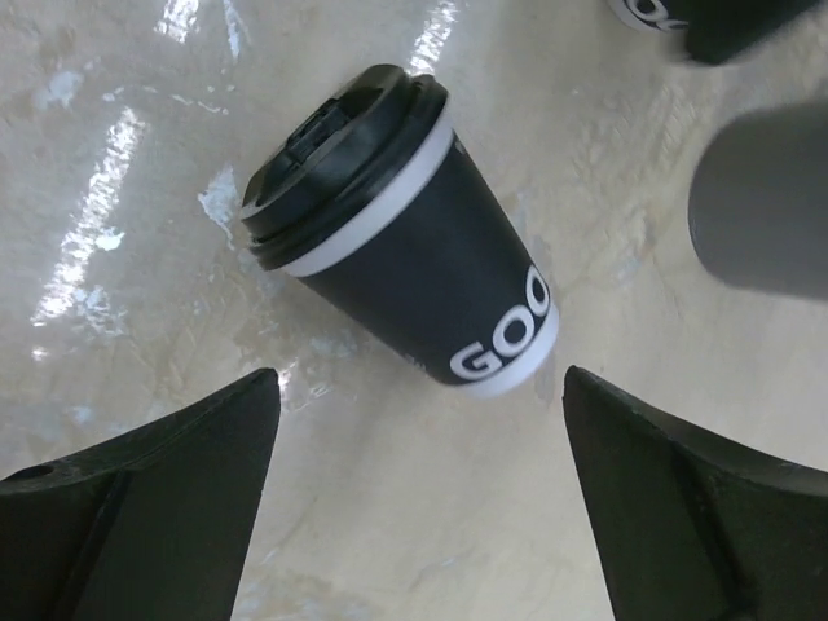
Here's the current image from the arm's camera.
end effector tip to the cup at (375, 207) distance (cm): 5.3
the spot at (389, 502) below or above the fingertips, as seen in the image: below
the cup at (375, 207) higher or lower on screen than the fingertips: higher
